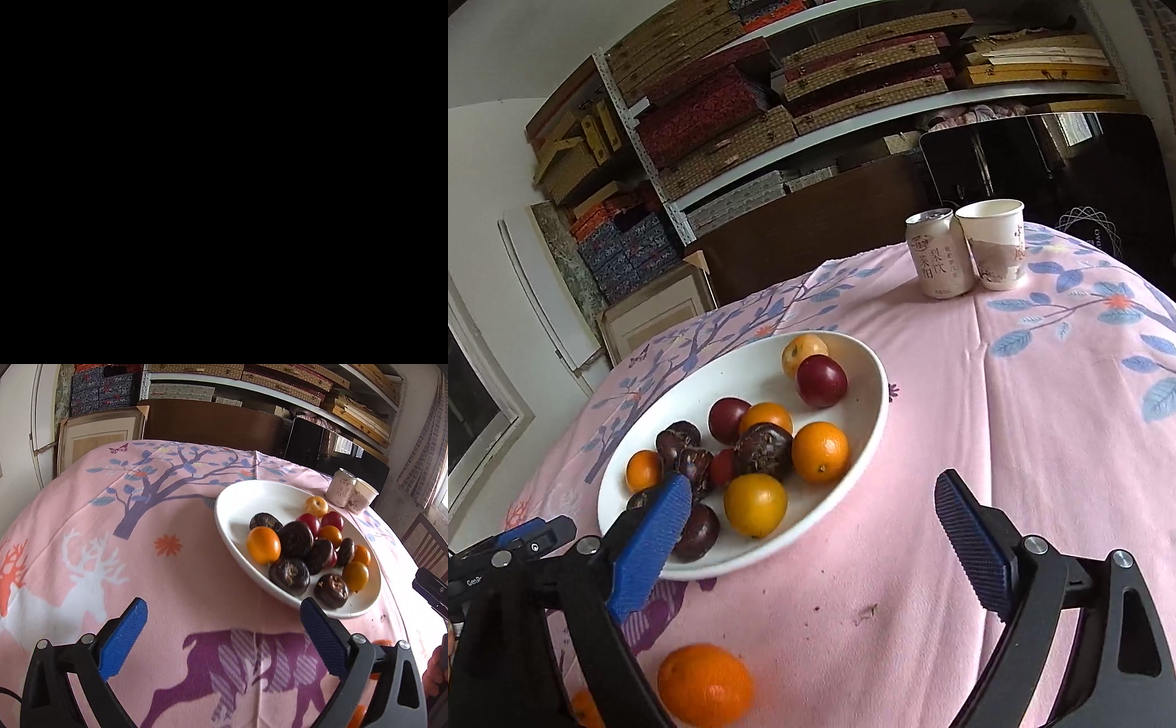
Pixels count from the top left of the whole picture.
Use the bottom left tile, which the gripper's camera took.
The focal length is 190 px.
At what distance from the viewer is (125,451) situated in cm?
40.3

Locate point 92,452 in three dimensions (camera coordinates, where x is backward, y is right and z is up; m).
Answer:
(-0.379, -0.369, 0.264)

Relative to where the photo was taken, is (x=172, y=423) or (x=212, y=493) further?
(x=172, y=423)

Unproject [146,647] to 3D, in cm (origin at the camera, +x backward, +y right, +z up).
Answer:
(-12.3, -6.1, -7.9)

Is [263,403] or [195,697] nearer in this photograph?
[195,697]

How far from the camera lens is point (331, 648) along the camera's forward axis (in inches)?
2.63

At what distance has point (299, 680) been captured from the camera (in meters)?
0.12

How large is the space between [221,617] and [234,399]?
4.237ft

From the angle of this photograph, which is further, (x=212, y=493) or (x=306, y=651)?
(x=212, y=493)

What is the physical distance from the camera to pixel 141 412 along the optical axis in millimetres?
793

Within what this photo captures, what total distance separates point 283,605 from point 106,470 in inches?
15.40

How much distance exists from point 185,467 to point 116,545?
0.25m

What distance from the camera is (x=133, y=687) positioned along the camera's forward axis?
0.10 meters

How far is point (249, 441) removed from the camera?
101.8cm

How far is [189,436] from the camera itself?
97.4 cm

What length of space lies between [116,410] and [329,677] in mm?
1352

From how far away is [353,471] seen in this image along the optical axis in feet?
3.42
